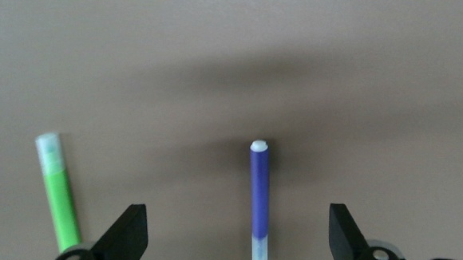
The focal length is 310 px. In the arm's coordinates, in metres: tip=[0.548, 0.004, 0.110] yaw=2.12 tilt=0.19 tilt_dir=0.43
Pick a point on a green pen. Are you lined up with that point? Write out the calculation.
Green pen: at (60, 196)
Spot straight below the gripper: (248, 129)
Error right in the image ~ -0.178 m
Error up in the image ~ -0.061 m
Image right, in the arm's axes = (cos(yaw), sin(yaw)) = (cos(2.12), sin(2.12)) = (-0.522, 0.853)
Image up, in the arm's axes = (-sin(yaw), cos(yaw)) = (-0.853, -0.522)
Move = error right * image right + error up * image up = -0.178 * (-0.522, 0.853) + (-0.061) * (-0.853, -0.522) = (0.145, -0.120) m
Goal = tip + move = (0.548, 0.004) + (0.145, -0.120) = (0.693, -0.116) m
Distance to move = sqrt(0.145**2 + (-0.120)**2) = 0.188 m
Lined up (within 0.02 m)? 0.188 >= 0.02, so no
